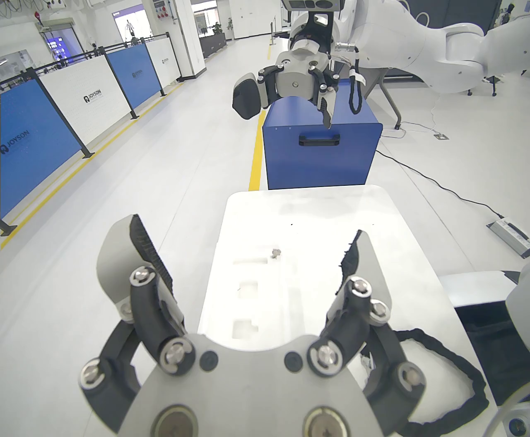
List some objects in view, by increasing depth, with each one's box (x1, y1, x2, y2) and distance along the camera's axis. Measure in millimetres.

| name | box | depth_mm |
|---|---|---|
| small metal part | [304, 407, 349, 437] | 47 |
| small metal part | [151, 405, 198, 437] | 48 |
| small metal part | [308, 341, 343, 377] | 57 |
| small metal part | [159, 337, 193, 374] | 58 |
| small metal part | [284, 351, 303, 373] | 59 |
| small metal part | [199, 351, 219, 372] | 59 |
| small metal part | [79, 358, 105, 389] | 59 |
| small metal part | [396, 362, 426, 392] | 60 |
| small metal part | [370, 299, 391, 326] | 75 |
| small metal part | [130, 266, 156, 287] | 80 |
| blue cabinet | [263, 80, 383, 189] | 756 |
| white partition panel | [41, 56, 130, 144] | 2755 |
| blue partition panel | [108, 44, 160, 108] | 3596 |
| white partition panel | [146, 38, 181, 88] | 4423 |

